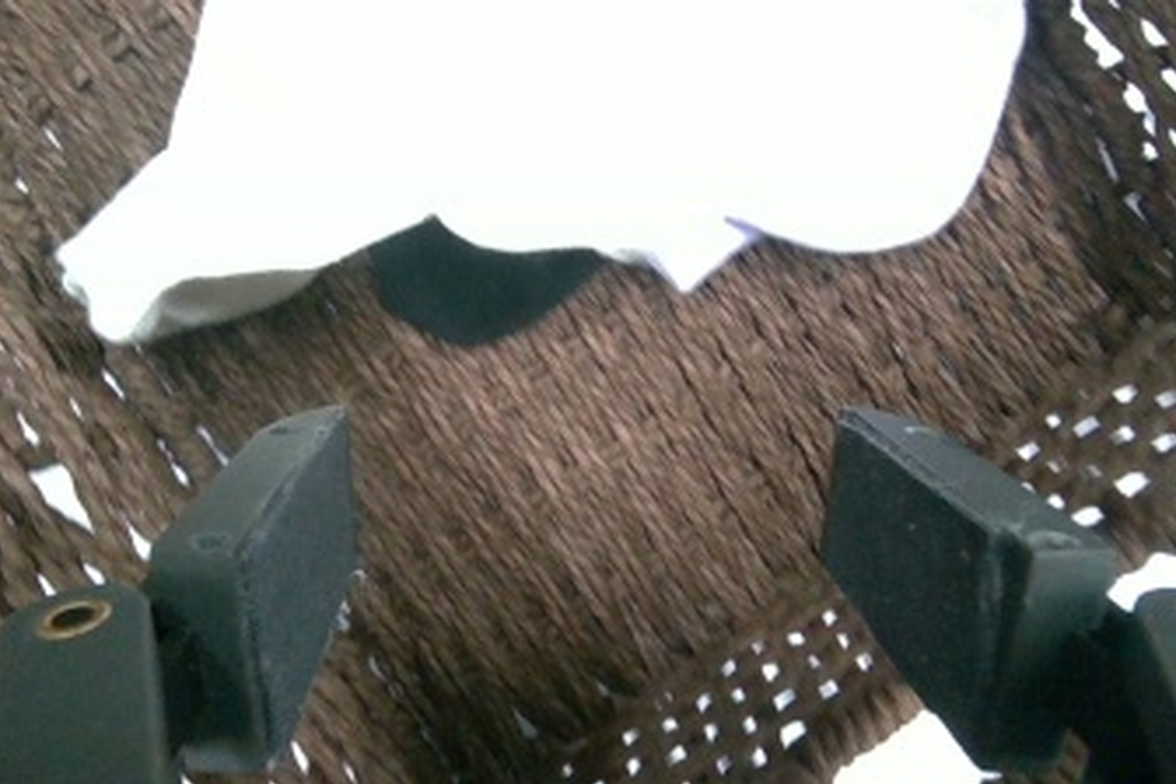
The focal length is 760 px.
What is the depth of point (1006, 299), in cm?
20.3
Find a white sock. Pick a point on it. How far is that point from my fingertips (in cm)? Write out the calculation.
Where the fingertips would meet: at (591, 463), depth ~ 11.2 cm
White sock: at (579, 124), depth ~ 17.2 cm
Forward = object depth - fingertip depth = 17.2 - 11.2 = 6.0 cm
Right of the fingertips ~ 0.2 cm
Down from the fingertips ~ -7.3 cm
Distance = sqrt(forward**2 + right**2 + down**2) = sqrt(6.0**2 + 0.2**2 + (-7.3)**2) = 9.5 cm
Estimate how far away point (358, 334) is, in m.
0.195
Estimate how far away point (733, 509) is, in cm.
20.7
